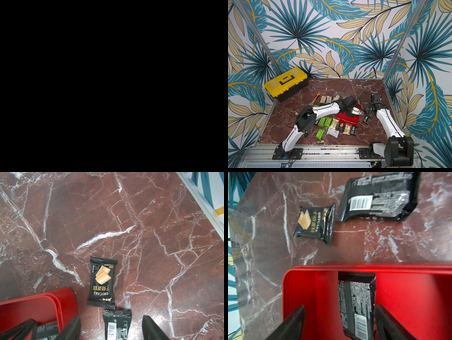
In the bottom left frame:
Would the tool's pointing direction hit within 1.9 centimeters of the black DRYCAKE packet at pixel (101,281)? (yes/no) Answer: no
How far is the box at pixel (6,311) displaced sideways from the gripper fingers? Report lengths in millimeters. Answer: Probably 225 millimeters left.
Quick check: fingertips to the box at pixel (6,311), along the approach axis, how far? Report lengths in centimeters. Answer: About 8.9 centimeters along the axis.
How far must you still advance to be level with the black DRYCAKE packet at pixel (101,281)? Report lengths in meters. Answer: 0.096 meters forward.
